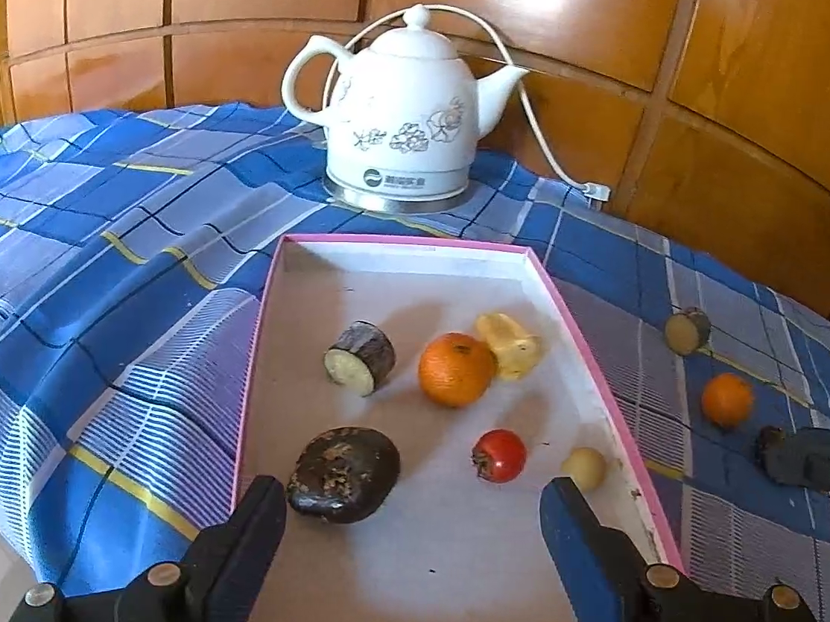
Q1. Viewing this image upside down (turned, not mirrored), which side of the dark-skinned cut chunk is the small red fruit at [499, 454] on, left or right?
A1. Left.

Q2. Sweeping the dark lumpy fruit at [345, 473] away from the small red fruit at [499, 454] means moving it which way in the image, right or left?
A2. Left.

